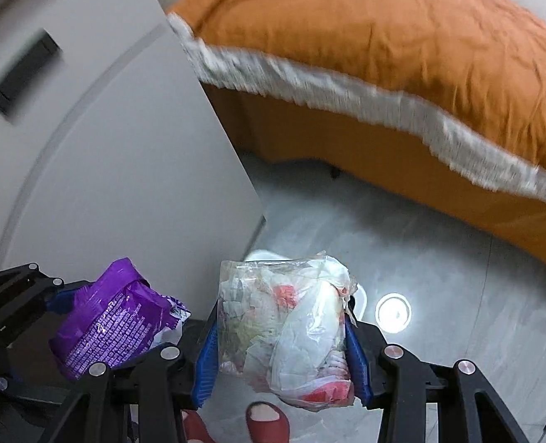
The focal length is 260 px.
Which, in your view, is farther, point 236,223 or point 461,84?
point 236,223

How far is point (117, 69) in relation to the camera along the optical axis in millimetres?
197

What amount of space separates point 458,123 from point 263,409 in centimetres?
76.2

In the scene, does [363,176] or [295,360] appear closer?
[295,360]

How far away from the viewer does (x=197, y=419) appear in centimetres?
55.5

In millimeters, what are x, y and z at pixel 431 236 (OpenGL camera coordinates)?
(472, -35, -655)

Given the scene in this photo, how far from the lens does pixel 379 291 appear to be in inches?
24.79

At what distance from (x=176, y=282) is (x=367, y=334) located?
0.42 metres

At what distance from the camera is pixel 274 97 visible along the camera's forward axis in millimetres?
472

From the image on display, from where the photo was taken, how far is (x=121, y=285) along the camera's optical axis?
0.13 meters

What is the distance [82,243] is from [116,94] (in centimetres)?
16.8

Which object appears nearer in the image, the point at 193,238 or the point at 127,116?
the point at 127,116

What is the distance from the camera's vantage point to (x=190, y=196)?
399 mm

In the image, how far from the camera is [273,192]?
830mm

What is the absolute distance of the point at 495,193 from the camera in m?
0.37

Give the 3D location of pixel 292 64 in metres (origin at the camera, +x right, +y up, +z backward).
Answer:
(0.031, 0.276, -0.384)

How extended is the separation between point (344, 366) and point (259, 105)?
542 millimetres

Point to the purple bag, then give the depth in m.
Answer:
(112, 331), 0.114 m
